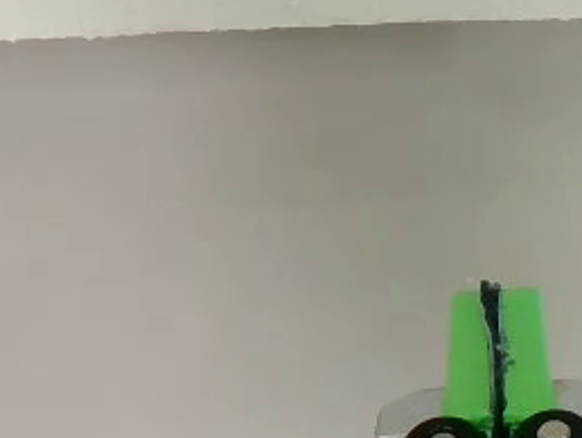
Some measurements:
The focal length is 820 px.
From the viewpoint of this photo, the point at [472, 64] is 15 inches away.
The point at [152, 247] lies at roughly 17 inches from the camera.
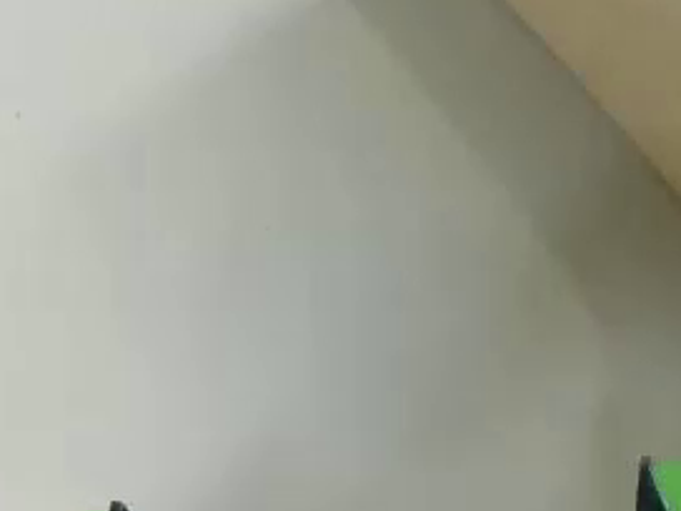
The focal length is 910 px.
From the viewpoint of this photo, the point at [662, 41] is 7 inches away.
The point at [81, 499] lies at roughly 10 inches from the camera.
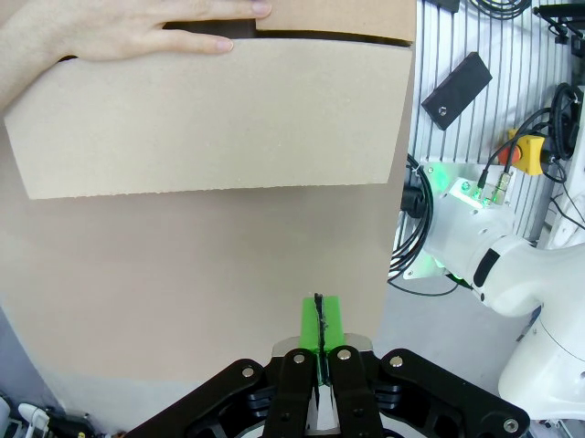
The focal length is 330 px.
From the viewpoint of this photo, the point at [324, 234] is 16 inches away.
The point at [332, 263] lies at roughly 17 inches from the camera.
